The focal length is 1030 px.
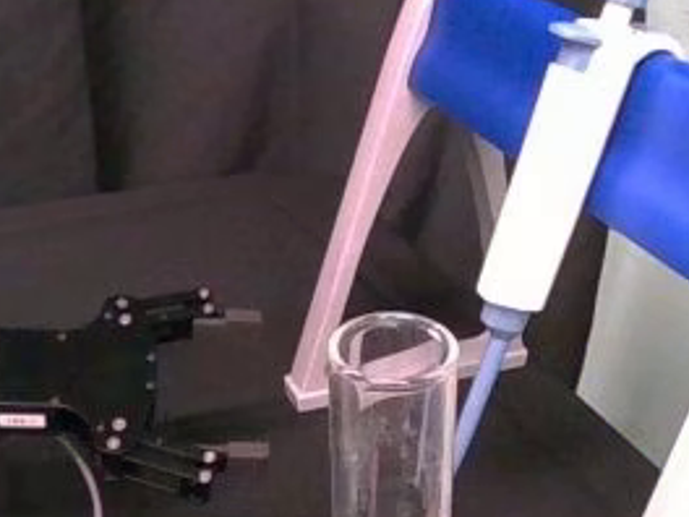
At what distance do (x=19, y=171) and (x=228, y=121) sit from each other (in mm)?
186

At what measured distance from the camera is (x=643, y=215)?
40.1 cm

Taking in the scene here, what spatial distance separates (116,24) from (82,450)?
1.505ft

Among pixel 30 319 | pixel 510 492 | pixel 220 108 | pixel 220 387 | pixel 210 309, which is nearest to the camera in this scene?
pixel 210 309

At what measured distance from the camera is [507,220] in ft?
1.41

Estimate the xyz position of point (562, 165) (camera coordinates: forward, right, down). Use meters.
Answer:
(0.411, 0.086, -0.037)

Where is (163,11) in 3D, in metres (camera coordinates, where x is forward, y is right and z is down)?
(0.844, -0.150, -0.203)

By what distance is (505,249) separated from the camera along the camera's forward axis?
0.43 m

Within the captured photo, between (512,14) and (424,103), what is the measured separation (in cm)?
9.4

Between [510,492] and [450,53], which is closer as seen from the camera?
[450,53]

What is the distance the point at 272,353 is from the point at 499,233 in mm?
292

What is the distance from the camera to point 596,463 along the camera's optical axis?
0.61 meters

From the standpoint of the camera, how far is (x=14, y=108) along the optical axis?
82.1cm

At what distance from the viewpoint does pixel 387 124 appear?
569 mm

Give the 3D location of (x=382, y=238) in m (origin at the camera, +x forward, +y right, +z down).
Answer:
(0.846, 0.031, -0.016)

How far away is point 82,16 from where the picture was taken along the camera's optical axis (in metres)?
0.82

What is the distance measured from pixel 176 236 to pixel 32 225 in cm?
11.9

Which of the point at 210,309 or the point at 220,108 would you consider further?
the point at 220,108

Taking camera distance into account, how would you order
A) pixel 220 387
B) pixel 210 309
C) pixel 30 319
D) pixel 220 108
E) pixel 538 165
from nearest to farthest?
pixel 538 165 < pixel 210 309 < pixel 220 387 < pixel 30 319 < pixel 220 108

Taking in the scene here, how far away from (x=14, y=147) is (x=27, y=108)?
0.117ft

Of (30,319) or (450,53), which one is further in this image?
(30,319)

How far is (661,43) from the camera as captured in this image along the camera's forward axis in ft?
1.33

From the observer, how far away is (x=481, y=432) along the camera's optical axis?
2.092 feet
